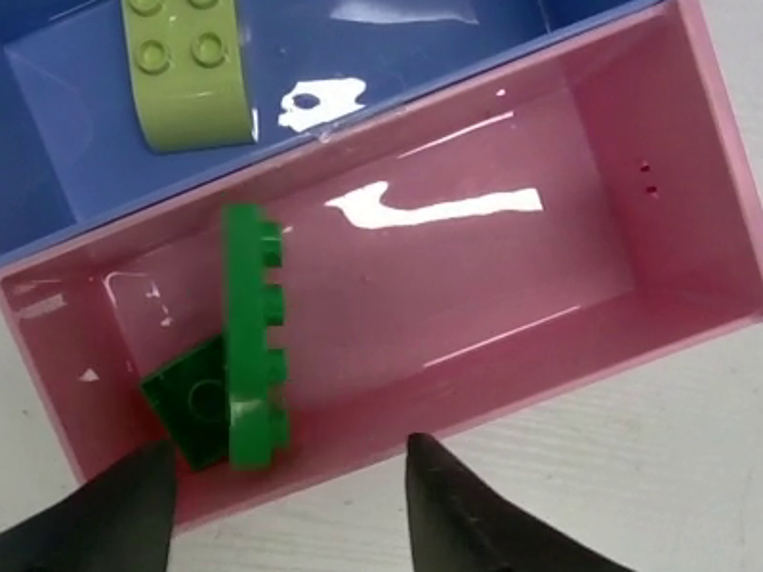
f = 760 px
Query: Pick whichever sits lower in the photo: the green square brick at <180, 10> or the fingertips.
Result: the fingertips
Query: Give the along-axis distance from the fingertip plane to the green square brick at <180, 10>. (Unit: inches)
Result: 5.0
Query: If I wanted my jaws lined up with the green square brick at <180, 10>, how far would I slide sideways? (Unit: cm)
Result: 3.2 to the left
